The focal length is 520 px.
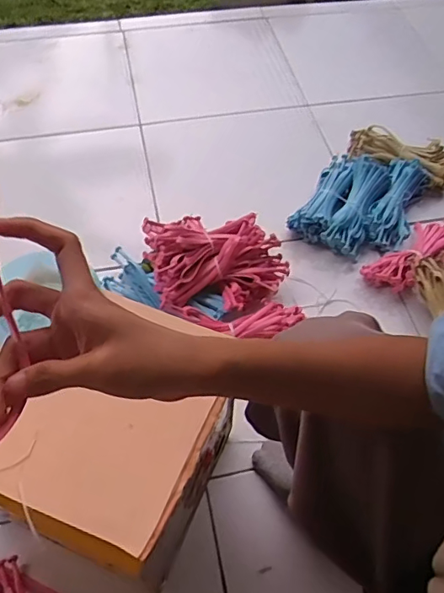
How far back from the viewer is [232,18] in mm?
1348

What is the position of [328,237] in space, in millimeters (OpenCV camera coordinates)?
(189, -104, 910)

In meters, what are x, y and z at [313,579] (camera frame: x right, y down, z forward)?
(0.117, 0.360, 0.658)

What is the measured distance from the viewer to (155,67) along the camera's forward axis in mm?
1375

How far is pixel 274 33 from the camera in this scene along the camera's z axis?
4.620ft

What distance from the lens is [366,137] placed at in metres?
1.04

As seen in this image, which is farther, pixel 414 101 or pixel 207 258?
pixel 414 101

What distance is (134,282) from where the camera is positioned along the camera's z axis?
2.896ft

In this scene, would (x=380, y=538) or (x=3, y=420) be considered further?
(x=380, y=538)

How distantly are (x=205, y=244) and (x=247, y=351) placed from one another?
54.3cm

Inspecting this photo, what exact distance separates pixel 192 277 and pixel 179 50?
82.6 cm

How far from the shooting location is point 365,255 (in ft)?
3.07

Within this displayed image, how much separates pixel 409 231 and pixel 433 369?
0.67m

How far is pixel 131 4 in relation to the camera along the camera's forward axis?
6.207 feet

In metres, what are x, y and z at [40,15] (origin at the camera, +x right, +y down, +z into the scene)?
(-0.613, -0.950, 1.751)

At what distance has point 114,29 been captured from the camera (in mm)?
1316

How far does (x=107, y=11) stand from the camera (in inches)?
73.11

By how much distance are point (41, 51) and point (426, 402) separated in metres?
1.28

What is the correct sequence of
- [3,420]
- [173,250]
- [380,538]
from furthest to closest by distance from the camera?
[173,250] → [380,538] → [3,420]

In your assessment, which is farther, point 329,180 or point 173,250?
point 329,180

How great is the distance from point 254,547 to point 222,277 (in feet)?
1.32

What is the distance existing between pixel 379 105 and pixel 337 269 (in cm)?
49.5

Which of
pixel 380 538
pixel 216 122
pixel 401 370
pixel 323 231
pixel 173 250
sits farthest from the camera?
pixel 216 122
